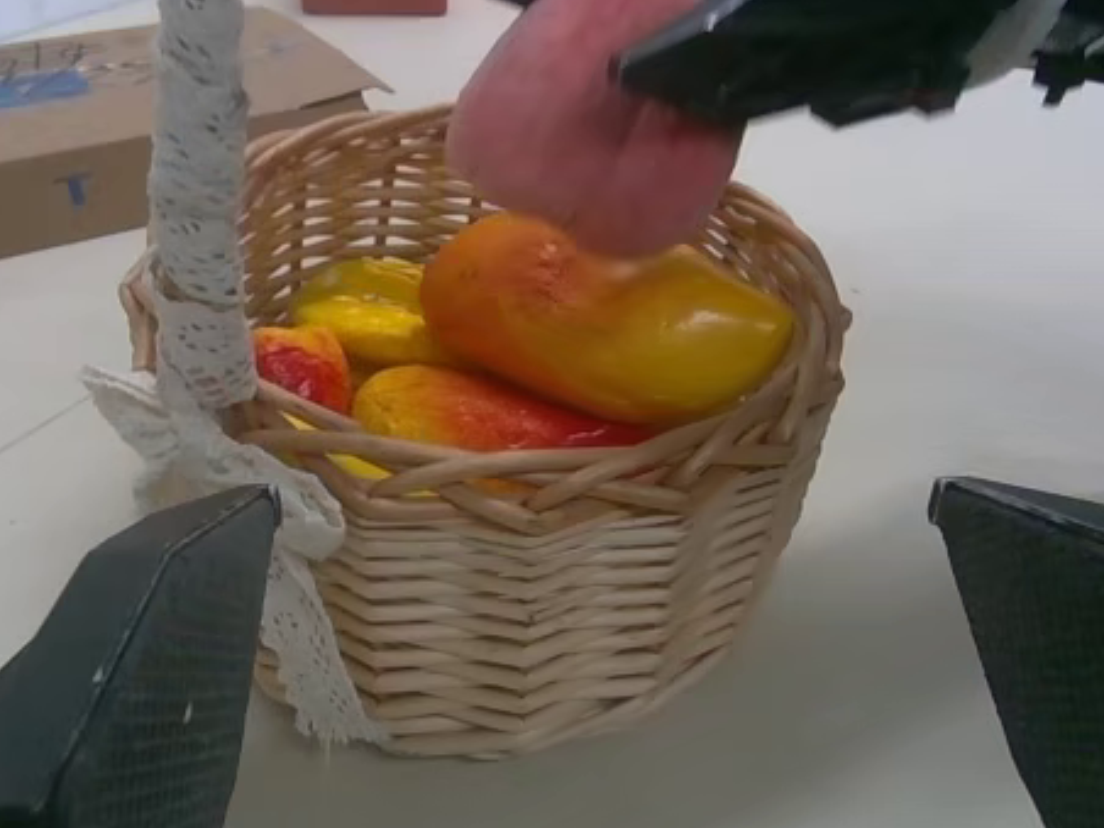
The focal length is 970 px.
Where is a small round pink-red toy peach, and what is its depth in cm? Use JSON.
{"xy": [587, 111], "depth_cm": 18.8}
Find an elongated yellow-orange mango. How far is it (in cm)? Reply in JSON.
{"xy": [606, 318], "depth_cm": 26.0}
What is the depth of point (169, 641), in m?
0.071
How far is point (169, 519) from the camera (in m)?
0.083
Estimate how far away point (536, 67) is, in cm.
18.8
